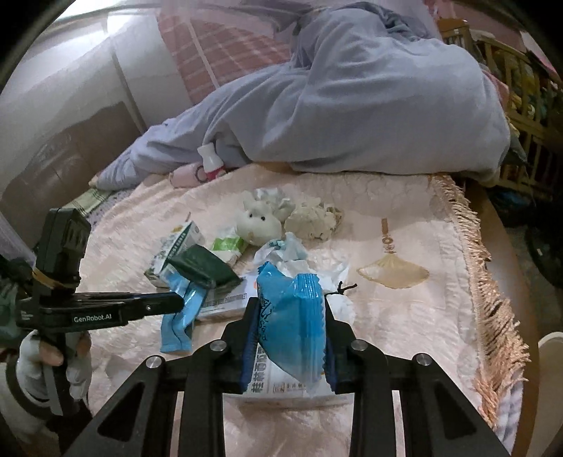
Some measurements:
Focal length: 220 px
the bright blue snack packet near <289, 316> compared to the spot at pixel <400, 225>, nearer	The bright blue snack packet near <289, 316>
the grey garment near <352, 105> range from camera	192 mm
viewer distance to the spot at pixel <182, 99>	1279 mm
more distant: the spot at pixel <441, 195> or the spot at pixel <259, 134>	The spot at pixel <259, 134>
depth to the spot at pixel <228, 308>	218 mm
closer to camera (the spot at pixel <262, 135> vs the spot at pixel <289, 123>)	The spot at pixel <289, 123>
